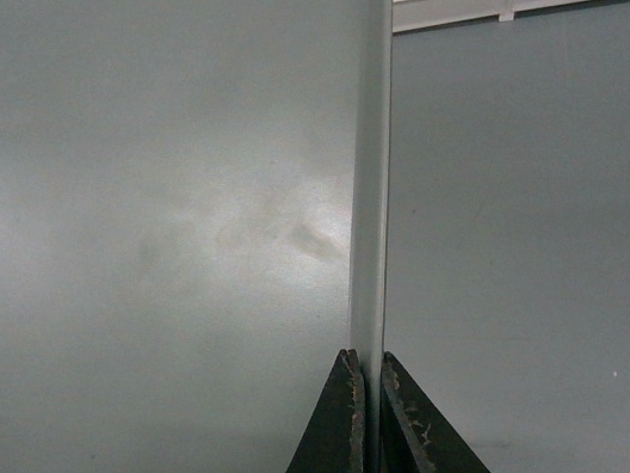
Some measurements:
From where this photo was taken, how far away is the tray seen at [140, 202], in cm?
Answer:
13.1 cm
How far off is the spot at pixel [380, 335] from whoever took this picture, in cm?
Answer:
9.3 cm
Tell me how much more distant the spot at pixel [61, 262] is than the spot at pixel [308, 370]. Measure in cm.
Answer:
2.5 cm
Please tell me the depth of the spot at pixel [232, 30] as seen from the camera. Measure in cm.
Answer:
14.6 cm
